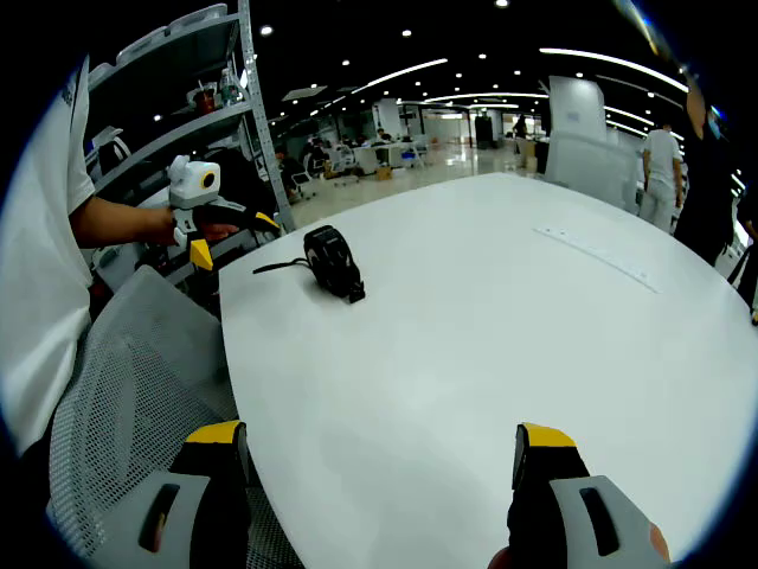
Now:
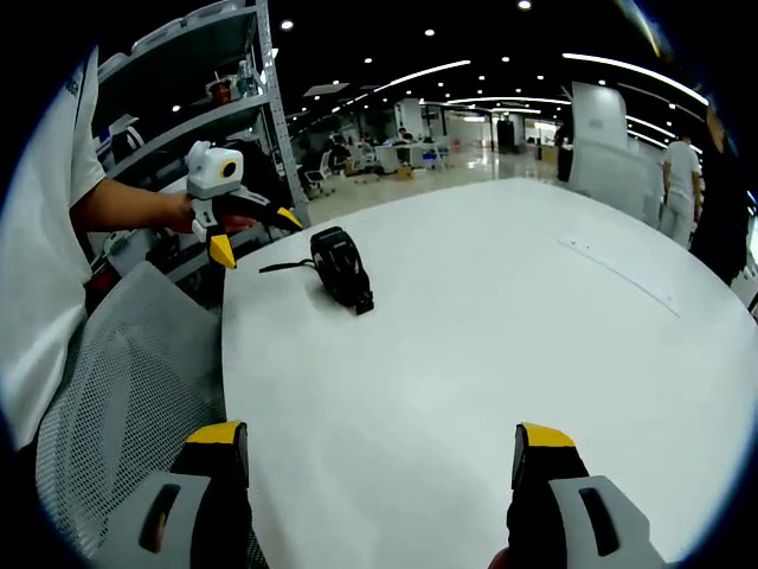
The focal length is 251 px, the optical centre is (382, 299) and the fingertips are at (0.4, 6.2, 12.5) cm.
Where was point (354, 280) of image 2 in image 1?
[346, 273]
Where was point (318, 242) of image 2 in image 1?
[311, 239]
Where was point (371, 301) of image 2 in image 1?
[363, 290]
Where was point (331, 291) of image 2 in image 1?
[324, 284]
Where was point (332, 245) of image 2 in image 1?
[325, 242]
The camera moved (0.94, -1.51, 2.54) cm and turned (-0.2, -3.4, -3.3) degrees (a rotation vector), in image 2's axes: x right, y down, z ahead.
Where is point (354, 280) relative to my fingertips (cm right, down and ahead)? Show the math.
Match in image 1: (346, 273)
Lens distortion: too large to triangulate
Depth by eye ~ 30.8 cm
Right of the camera = (x - centre x) * depth / focal length = (354 - 382) * 30.8 / 251 = -3.4 cm
Down from the camera = (y - centre y) * depth / focal length = (280 - 299) * 30.8 / 251 = -2.3 cm
Offset = (right, down, depth) - fingertips = (-3.4, -2.3, 30.8) - (0.4, 6.2, 12.5) = (-3.8, -8.5, 18.3) cm
Is that point where the fingertips would close? no
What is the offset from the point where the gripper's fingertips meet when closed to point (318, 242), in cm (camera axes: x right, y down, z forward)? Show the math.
Match in image 1: (311, 239)
Lens distortion: small
Without the rotation = (311, 239) rotated by (0.2, 3.4, 3.3) degrees = (330, 235)
Shift in x = 330 - 318 = 12 px
Pixels from centre = 330 - 382 = -52 px
Depth = (focal length * move right - pixels from centre * move ahead) / shift = (251 * 0.94 - (-52) * 2.54) / 12 = (235.94 - (-132.08)) / 12 = 368.02 / 12 = 30.7 cm
Right of the camera ~ -8.2 cm
Down from the camera ~ -7.3 cm
Offset = (right, down, depth) - fingertips = (-8.2, -7.3, 30.7) - (0.4, 6.2, 12.5) = (-8.6, -13.5, 18.2) cm
Is that point where the fingertips would close? no
